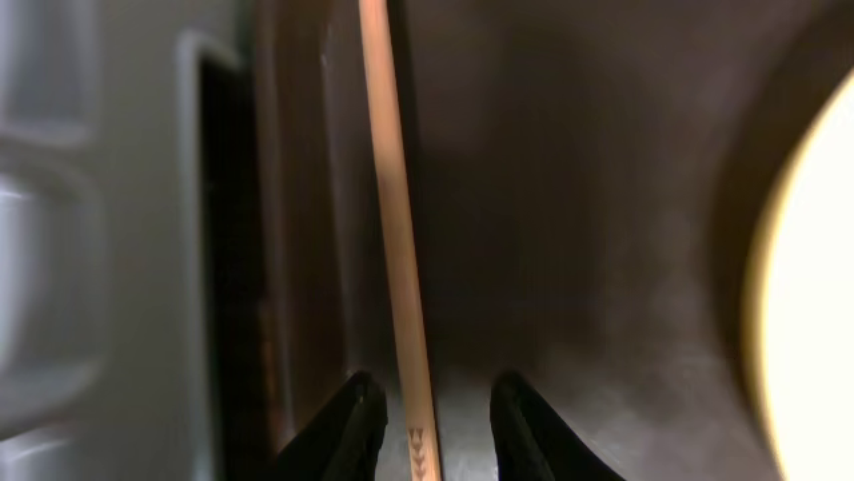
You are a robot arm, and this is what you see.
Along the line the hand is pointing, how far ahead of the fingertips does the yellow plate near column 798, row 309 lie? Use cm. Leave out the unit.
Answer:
1.7
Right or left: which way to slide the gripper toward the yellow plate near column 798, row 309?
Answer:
right
